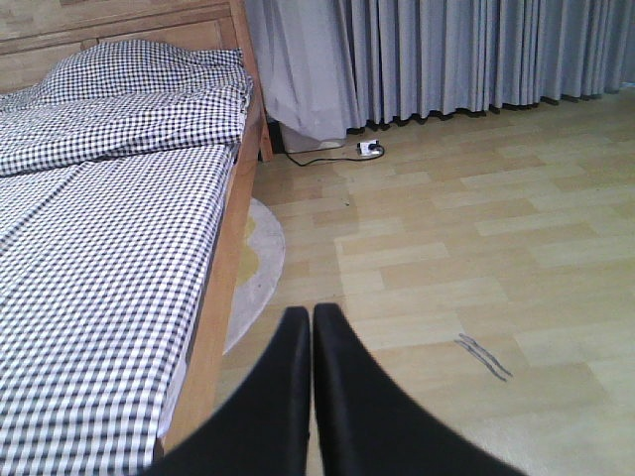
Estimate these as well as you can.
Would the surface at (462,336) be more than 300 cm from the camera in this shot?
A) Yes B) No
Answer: B
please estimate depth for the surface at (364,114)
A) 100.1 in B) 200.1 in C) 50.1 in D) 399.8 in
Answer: A
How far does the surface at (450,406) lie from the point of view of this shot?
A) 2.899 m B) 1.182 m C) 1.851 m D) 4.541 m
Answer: B
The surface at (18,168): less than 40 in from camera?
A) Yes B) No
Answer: B
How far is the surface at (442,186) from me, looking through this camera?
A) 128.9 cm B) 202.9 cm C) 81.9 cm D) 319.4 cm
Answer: B
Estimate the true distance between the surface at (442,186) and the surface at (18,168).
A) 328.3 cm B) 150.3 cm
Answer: B
